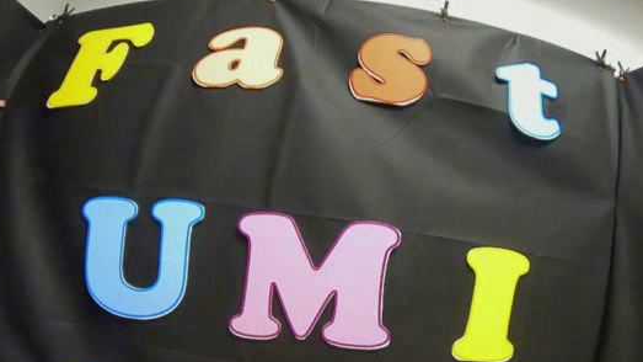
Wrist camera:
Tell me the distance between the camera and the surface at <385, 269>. 84.1cm.
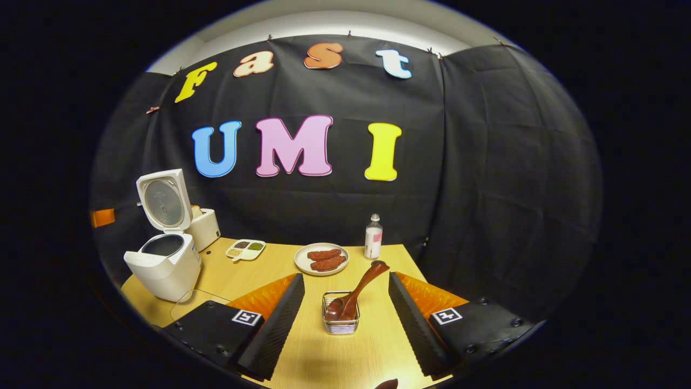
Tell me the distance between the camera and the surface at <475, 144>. 61.5cm.
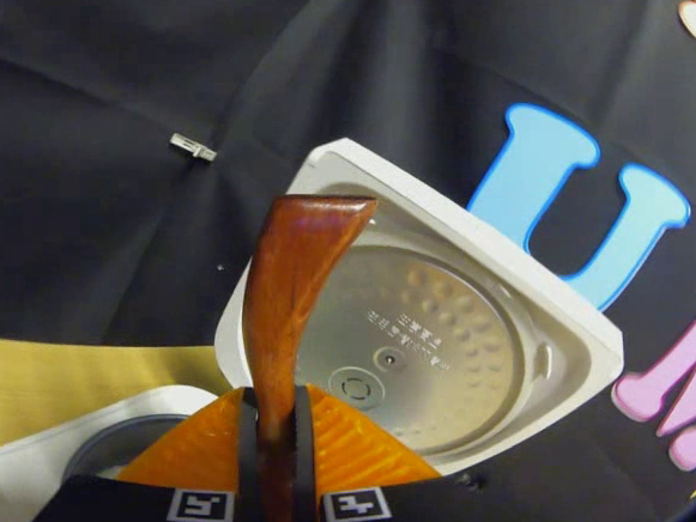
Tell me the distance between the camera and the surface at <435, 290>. 22.2cm.
